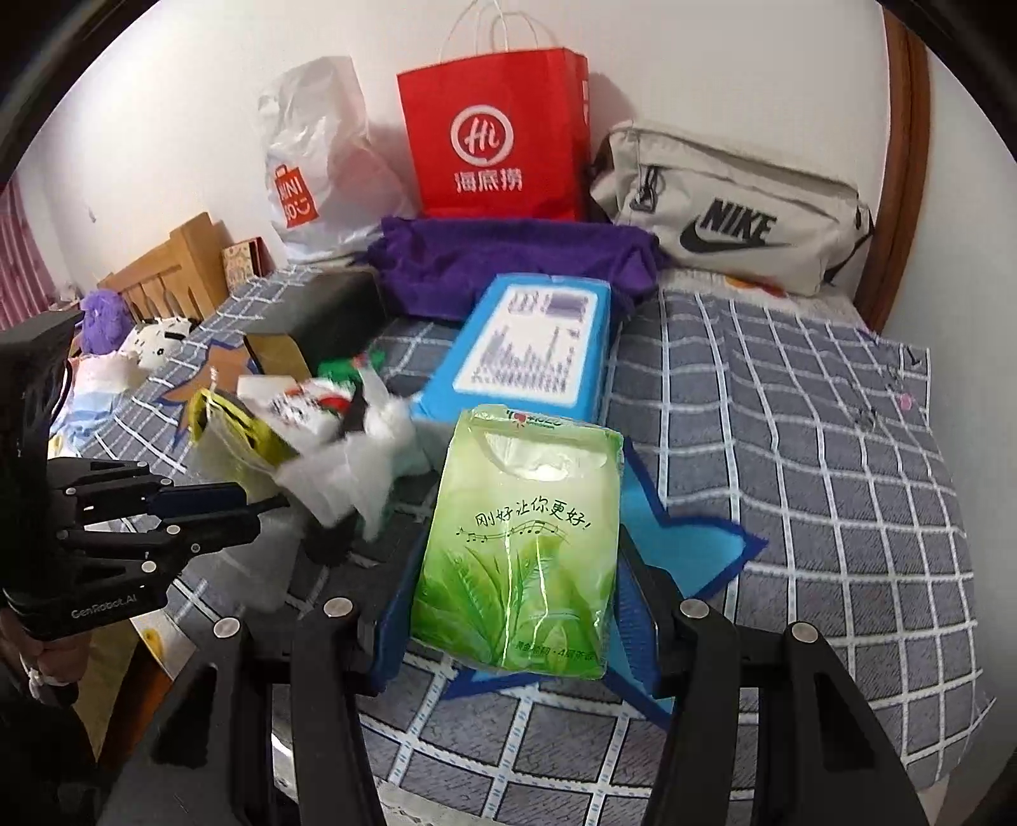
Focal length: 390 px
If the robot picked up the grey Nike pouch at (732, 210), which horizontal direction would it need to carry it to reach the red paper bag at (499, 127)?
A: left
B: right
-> A
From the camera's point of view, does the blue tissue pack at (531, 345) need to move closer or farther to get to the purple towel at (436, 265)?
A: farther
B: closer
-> A
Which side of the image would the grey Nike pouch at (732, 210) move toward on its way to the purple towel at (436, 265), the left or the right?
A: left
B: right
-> A
